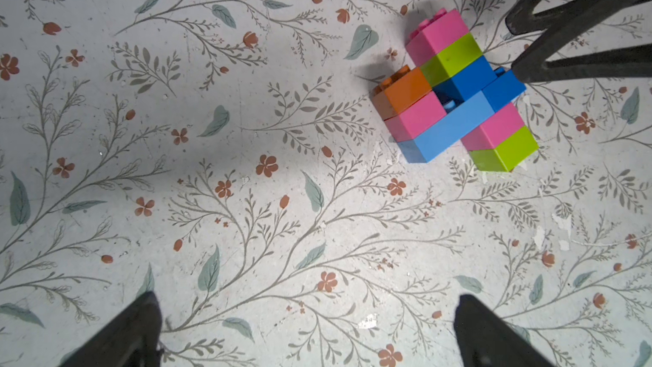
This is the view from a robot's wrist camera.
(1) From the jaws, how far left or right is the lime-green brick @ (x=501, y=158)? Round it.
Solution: Approximately 14 centimetres to the right.
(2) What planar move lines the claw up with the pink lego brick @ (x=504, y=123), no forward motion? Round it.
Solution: Move the gripper 14 centimetres to the right and 1 centimetre up.
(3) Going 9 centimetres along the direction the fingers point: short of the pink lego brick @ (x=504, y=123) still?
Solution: yes
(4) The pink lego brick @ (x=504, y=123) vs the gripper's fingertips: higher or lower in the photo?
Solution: The pink lego brick @ (x=504, y=123) is higher in the photo.
